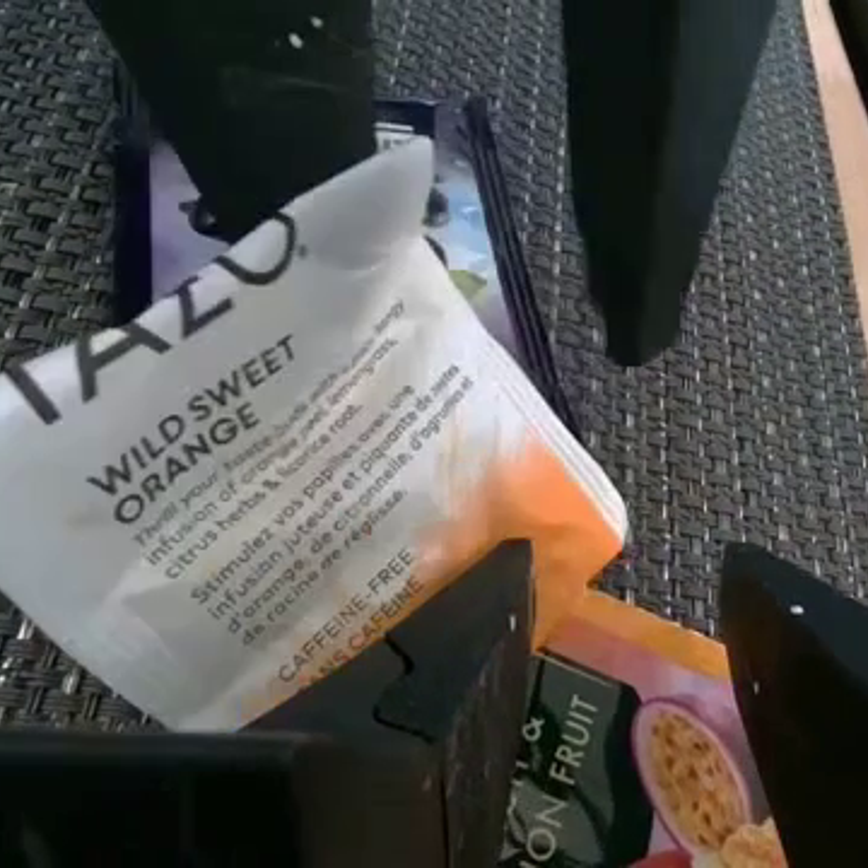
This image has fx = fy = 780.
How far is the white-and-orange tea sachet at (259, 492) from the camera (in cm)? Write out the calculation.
Actual size ~ 5.8 cm
Endpoints: (29, 613), (514, 360)
Size in pixels = sqrt((514 - 29)**2 + (613 - 360)**2) = 547 px
Depth = focal length * actual size / size in pixels = 780 * 5.8 / 547 = 8.3 cm
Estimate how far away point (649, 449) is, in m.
0.116
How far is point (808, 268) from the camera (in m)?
0.146
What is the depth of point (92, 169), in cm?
10.4
